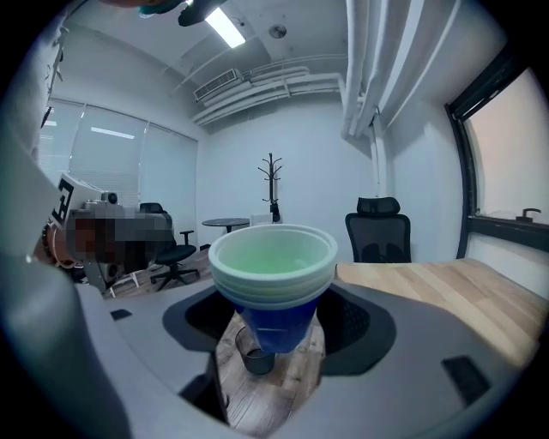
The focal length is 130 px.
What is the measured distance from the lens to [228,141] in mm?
2306

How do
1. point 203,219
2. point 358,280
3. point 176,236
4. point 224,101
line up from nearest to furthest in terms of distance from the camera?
point 358,280
point 224,101
point 176,236
point 203,219

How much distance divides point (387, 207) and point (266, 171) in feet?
5.727

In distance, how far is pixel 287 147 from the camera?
193.0cm

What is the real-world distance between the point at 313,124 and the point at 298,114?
13.13 inches

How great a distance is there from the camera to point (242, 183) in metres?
2.227

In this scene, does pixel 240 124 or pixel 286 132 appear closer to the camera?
pixel 286 132

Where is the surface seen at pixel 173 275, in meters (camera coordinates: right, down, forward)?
(-1.200, 0.733, 1.223)

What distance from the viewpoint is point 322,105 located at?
1.684 m

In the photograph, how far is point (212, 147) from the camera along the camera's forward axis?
244.7cm

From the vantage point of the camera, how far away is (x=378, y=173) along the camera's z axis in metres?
1.169

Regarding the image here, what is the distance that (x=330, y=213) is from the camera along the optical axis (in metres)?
1.781

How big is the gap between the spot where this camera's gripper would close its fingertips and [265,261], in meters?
0.013

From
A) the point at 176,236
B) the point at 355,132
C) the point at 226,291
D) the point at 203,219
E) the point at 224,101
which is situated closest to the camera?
the point at 226,291

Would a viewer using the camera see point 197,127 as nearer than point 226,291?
No

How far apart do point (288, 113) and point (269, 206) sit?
1650mm

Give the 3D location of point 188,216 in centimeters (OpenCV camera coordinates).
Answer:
(-172.5, 4.4, 230.7)

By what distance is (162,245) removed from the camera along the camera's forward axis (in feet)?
4.428

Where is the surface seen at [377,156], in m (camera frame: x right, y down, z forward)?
(1.151, -0.645, 1.137)

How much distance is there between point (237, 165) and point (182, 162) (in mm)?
1093

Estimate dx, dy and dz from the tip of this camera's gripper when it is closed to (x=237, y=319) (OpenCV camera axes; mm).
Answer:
(-314, 855, 803)

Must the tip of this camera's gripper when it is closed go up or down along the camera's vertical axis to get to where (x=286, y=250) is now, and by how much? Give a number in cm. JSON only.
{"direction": "up", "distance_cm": 2.2}

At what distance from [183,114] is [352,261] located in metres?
3.941

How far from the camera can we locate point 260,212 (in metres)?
2.153

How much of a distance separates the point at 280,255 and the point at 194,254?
282.3cm

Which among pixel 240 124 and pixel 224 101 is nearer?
pixel 224 101

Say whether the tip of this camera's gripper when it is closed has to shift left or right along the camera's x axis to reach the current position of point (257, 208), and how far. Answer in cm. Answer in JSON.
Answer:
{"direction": "left", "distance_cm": 27.4}
